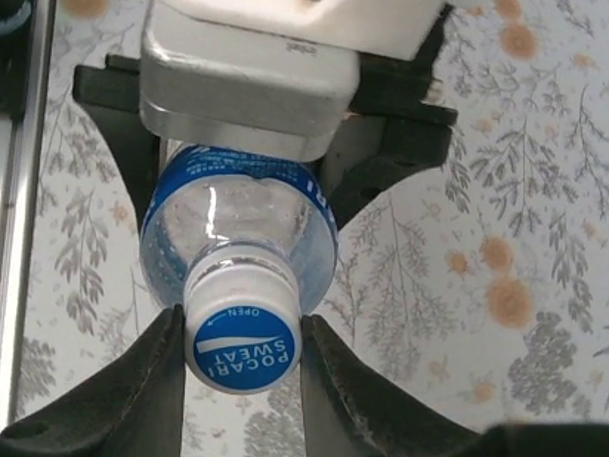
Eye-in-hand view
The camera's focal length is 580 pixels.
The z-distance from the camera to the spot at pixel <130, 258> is 0.424 m.
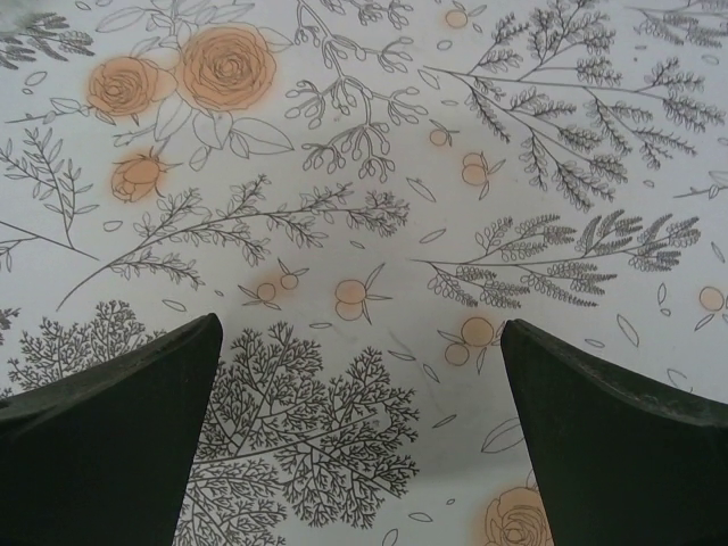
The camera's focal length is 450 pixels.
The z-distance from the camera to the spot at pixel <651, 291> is 0.166 m.
